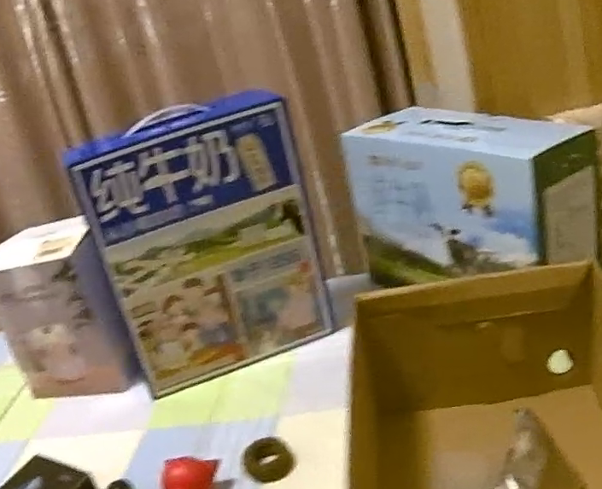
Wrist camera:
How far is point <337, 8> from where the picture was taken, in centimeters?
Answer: About 143.7 cm.
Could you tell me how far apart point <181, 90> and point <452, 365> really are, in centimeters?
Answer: The distance is about 124.6 cm.
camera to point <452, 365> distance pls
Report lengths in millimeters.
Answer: About 542 mm.
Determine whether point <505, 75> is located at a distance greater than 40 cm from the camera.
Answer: yes
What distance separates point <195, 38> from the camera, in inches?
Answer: 61.7 in or so.
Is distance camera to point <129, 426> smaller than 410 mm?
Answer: no
